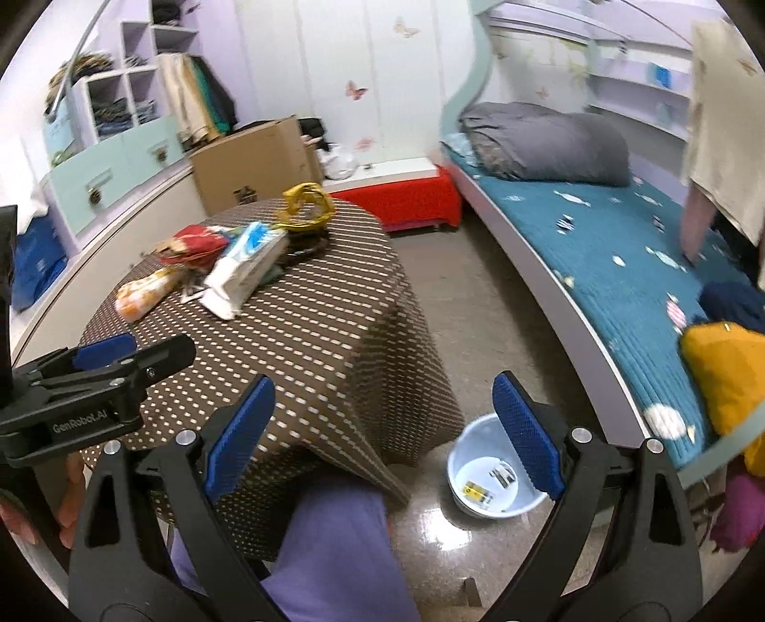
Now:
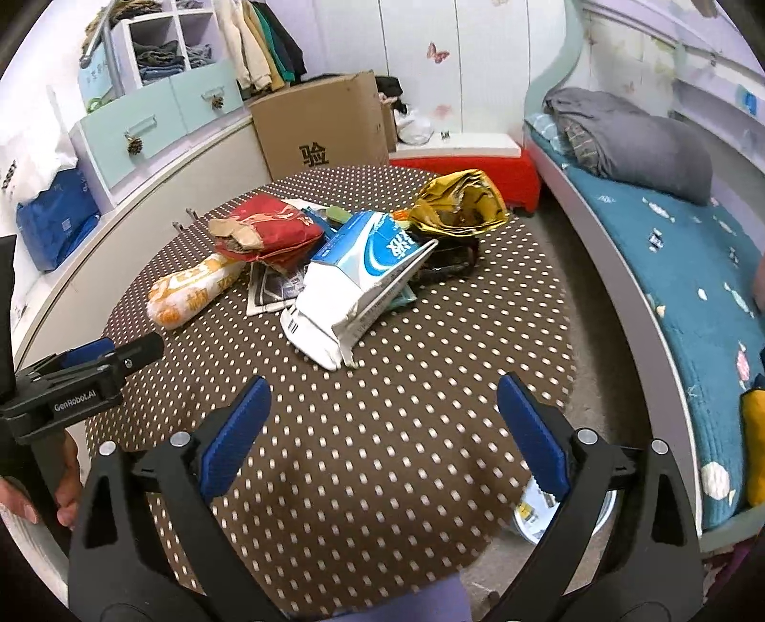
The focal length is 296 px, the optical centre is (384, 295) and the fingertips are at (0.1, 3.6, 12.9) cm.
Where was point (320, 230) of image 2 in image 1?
[226, 241]
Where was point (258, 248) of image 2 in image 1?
[185, 252]
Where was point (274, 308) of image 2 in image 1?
[199, 295]
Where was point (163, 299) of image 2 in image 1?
[126, 297]
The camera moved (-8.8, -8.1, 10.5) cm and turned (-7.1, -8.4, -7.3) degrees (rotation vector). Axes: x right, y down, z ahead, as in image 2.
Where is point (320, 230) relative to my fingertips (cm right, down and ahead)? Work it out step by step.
Same point in image 1: (226, 241)
Lens distortion: too large to triangulate
Depth ≈ 26.3 cm
Right of the camera ≈ -5.9 cm
Down from the camera ≈ -5.9 cm
From the fingertips = (right, down, depth) - fingertips = (-5.9, -5.9, 26.3) - (0.1, 3.6, 12.9) = (-6.0, -9.5, 13.4) cm
Is that point where the fingertips would close? no
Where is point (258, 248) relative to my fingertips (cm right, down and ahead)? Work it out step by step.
Same point in image 1: (185, 252)
Lens distortion: too large to triangulate
Depth ≈ 21.0 cm
Right of the camera ≈ -9.6 cm
Down from the camera ≈ -3.6 cm
From the fingertips = (right, down, depth) - fingertips = (-9.6, -3.6, 21.0) - (0.1, 3.6, 12.9) = (-9.7, -7.2, 8.1) cm
Is that point where the fingertips would close? no
